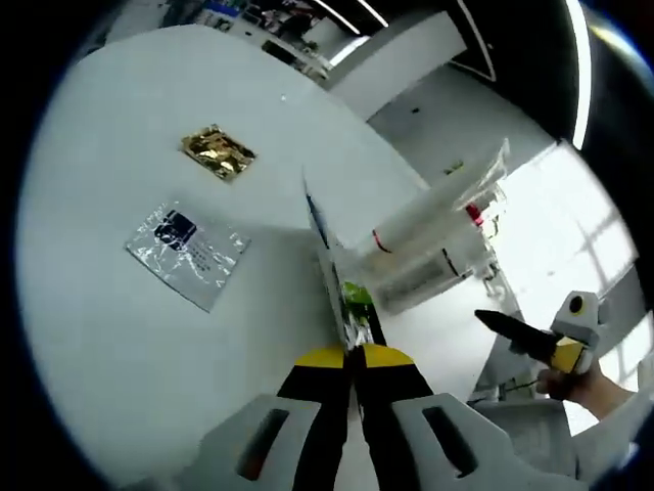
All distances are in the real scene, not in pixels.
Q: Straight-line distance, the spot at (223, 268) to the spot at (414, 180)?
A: 1016 millimeters
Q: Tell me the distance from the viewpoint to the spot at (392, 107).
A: 2801 millimeters
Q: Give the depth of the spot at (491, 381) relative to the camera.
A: 1058 millimeters
